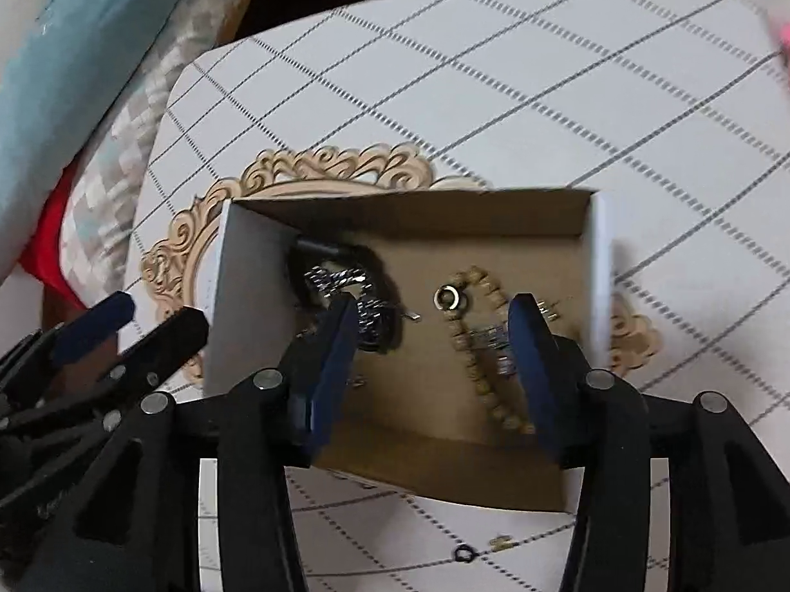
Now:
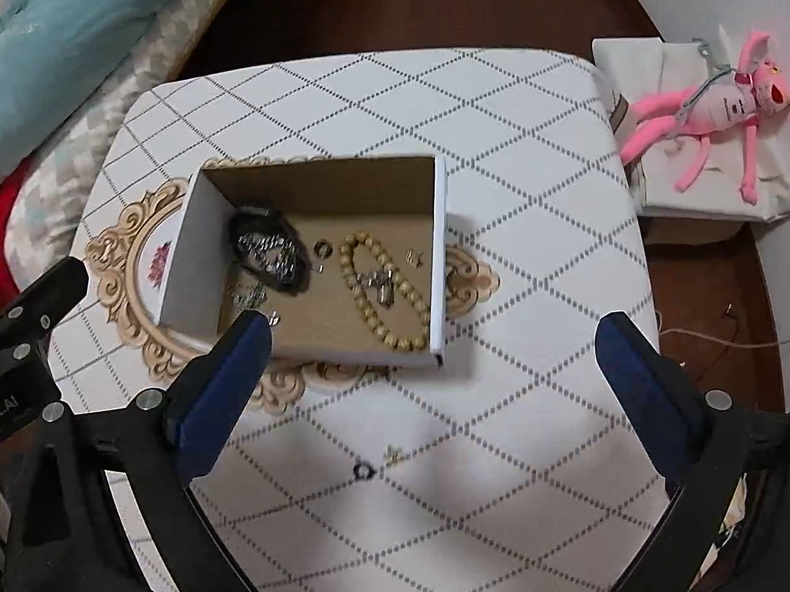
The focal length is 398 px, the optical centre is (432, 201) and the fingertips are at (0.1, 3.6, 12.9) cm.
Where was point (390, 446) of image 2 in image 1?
[499, 534]
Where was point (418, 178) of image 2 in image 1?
[563, 202]
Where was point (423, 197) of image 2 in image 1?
[566, 221]
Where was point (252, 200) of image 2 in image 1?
[319, 226]
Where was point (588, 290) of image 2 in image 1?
[767, 353]
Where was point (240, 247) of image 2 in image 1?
[307, 283]
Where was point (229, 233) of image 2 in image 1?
[290, 266]
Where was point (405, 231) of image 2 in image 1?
[537, 268]
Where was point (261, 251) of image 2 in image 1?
[334, 292]
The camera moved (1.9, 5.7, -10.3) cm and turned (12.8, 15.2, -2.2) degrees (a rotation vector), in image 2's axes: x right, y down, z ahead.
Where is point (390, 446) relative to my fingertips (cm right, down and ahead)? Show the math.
Same point in image 1: (499, 534)
Lens distortion: too large to triangulate
Estimated depth ≈ 22.3 cm
Right of the camera ≈ -2.7 cm
Down from the camera ≈ 16.0 cm
Offset = (right, down, depth) − fingertips = (-2.7, 16.0, 22.3) − (0.1, 3.6, 12.9) = (-2.8, 12.4, 9.4) cm
Would the fingertips close on that exact spot? no
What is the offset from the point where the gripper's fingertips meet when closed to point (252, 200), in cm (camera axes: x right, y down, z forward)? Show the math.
Same point in image 1: (319, 226)
Lens distortion: small
With the camera's turn undone = (319, 226) rotated by (-12.8, -15.2, 2.2) degrees = (181, 320)
Shift in y = 320 − 200 = 120 px
Pixels from centre = 320 − 201 = 119 px
Depth = (focal length × move down − pixels from centre × move ahead) / shift = (398 × 5.7 − 119 × (-10.3)) / 120 = (2268.6 − (-1225.7)) / 120 = 3494.3 / 120 = 29.1 cm
Right of the camera ≈ -14.2 cm
Down from the camera ≈ -0.1 cm
Offset = (right, down, depth) − fingertips = (-14.2, -0.1, 29.1) − (0.1, 3.6, 12.9) = (-14.3, -3.7, 16.2) cm
Would the fingertips close on that exact spot? no
